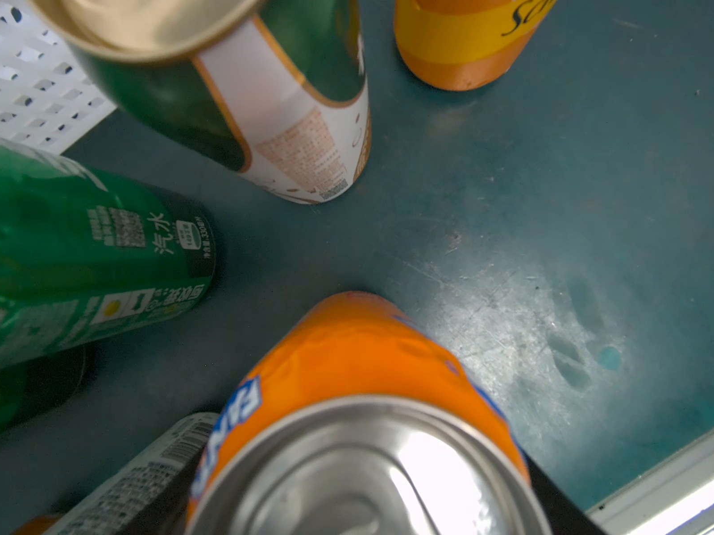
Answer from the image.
[INFO] the orange Fanta can at (354,360) z-depth (millimeters): 57
[INFO] range to the spot at (161,470) (millimeters): 125
[INFO] the spot at (500,117) distance from viewpoint (millimeters): 151
